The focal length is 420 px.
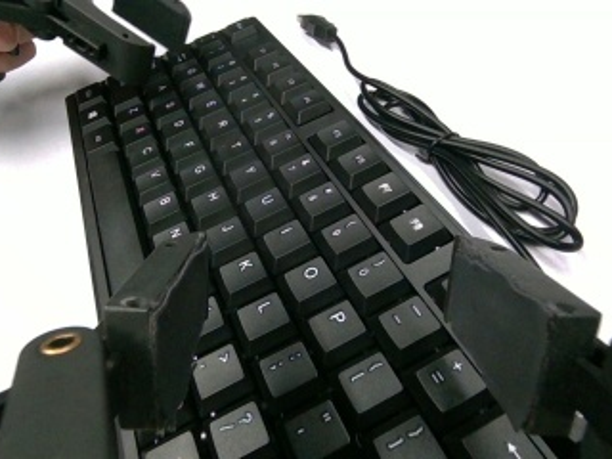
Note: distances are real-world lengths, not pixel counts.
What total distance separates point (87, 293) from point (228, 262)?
6.9 cm

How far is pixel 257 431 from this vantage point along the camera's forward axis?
11.2cm

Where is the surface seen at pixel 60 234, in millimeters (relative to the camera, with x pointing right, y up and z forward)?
(-118, -2, 193)

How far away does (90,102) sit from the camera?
0.754 ft

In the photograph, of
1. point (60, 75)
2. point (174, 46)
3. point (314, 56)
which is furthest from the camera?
point (60, 75)

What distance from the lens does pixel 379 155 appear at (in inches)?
6.56

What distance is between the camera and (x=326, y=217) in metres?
0.154

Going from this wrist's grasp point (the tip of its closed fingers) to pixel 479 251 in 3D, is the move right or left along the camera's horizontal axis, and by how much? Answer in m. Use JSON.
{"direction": "right", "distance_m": 0.032}

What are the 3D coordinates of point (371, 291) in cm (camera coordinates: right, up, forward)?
(2.0, -1.9, 13.1)

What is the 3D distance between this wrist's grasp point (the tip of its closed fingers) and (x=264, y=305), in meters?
0.033

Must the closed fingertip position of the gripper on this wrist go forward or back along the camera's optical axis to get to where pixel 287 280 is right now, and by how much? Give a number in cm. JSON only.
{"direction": "forward", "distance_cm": 2.6}

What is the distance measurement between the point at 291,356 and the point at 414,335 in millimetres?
36

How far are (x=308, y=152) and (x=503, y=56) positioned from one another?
0.441 feet

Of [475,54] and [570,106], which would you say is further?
[475,54]

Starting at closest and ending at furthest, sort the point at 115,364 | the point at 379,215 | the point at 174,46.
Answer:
the point at 115,364, the point at 379,215, the point at 174,46

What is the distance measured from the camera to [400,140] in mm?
195

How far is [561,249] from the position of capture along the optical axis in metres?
0.142

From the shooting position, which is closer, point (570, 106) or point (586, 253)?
point (586, 253)

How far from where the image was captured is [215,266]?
0.496 feet

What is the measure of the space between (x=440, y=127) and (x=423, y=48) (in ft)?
0.278

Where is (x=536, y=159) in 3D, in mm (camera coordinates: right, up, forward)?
(100, 30, 184)

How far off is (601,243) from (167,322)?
0.158 m

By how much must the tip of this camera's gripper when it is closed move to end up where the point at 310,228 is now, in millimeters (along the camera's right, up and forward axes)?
(-2, 7, 42)

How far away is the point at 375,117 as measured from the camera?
0.664 ft

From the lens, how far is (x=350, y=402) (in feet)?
0.371

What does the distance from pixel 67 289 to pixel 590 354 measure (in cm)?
18.1

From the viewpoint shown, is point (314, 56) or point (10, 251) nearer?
point (10, 251)
